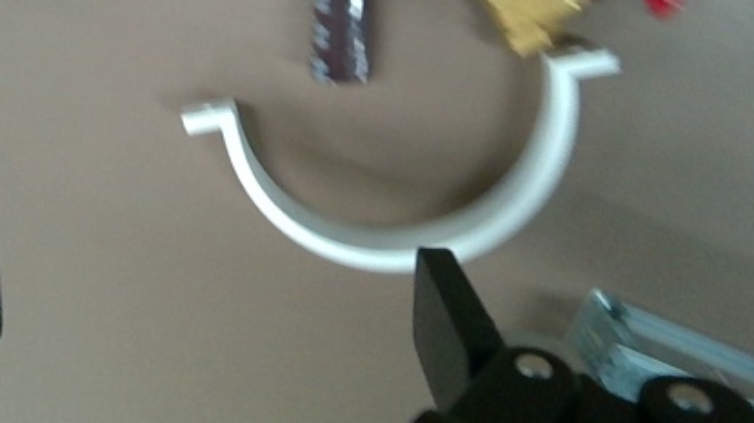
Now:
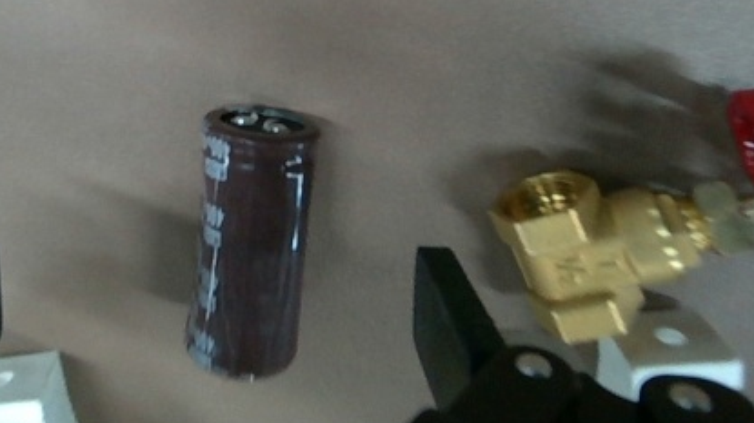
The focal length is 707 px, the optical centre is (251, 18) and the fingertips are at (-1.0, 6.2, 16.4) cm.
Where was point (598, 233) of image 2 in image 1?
out of view
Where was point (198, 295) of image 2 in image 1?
[315, 39]
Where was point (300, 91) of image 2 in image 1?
out of view
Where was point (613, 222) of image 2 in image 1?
out of view
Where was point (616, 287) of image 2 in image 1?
[544, 21]
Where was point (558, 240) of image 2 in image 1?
out of view
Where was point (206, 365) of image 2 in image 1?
[320, 78]
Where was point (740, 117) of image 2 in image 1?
out of view
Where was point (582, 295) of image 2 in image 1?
[523, 25]
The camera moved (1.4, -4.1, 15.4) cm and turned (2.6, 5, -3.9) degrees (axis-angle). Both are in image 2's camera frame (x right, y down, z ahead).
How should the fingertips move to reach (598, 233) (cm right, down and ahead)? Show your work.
In image 1: out of view, so can't triangulate
Depth by eye ≈ 16.4 cm
Right of the camera = (x - centre x) × depth / focal length = (598 - 251) × 16.4 / 707 = 8.0 cm
Down from the camera = (y - centre y) × depth / focal length = (233 - 18) × 16.4 / 707 = 5.0 cm
From the fingertips = (right, down, depth) - fingertips = (8.0, 5.0, 16.4) - (-1.0, 6.2, 16.4) = (9.0, -1.2, 0.0) cm
Between the fingers? no
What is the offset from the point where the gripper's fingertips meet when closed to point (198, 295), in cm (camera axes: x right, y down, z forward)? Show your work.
In image 1: (315, 39)
Lens distortion: small
With the camera's turn undone = (315, 39) rotated by (-2.6, -5, 3.9) degrees = (251, 73)
Disparity in y = 73 - 295 = -222 px
Pixels from centre = 73 - 18 = 55 px
Depth = (focal length × move down - pixels from centre × move ahead) / disparity = (707 × (-4.1) - 55 × 15.4) / (-222) = (-2898.7 - 847) / (-222) = -3745.7 / (-222) = 16.9 cm
Right of the camera = (x - centre x) × depth / focal length = (198 - 251) × 16.9 / 707 = -1.3 cm
Down from the camera = (y - centre y) × depth / focal length = (295 - 18) × 16.9 / 707 = 6.6 cm
From the fingertips = (right, down, depth) - fingertips = (-1.3, 6.6, 16.9) - (-1.0, 6.2, 16.4) = (-0.3, 0.4, 0.5) cm
Between the fingers? yes
